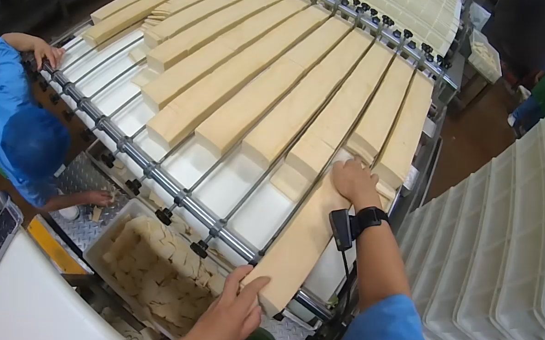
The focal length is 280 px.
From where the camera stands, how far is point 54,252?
116.8 centimetres

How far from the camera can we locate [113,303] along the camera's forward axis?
113.4cm

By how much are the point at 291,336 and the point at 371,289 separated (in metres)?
1.101

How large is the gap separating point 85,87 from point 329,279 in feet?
2.579

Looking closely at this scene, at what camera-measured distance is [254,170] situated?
0.609 m

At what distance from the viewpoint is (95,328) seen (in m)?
0.424

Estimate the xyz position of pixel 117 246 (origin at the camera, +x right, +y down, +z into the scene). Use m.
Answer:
(-0.747, 0.370, 1.188)

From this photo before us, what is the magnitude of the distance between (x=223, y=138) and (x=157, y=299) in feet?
3.071

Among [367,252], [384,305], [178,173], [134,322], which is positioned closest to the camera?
[384,305]

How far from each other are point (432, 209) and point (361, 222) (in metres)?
0.956

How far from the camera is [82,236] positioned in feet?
4.073

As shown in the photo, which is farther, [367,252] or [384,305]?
[367,252]

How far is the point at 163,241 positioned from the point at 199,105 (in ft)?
2.763

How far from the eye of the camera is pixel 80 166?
125.4 cm

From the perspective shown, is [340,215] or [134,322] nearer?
[340,215]

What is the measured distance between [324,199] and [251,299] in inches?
10.24

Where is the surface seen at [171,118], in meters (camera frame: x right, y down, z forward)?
(-0.218, -0.116, 0.584)

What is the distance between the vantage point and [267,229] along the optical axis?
550 mm

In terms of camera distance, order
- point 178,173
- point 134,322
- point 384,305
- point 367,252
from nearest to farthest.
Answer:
point 384,305, point 367,252, point 178,173, point 134,322

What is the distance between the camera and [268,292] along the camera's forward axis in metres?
0.394

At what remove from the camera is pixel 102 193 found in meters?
1.146

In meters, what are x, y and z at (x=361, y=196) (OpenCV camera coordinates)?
(0.159, 0.046, 0.487)
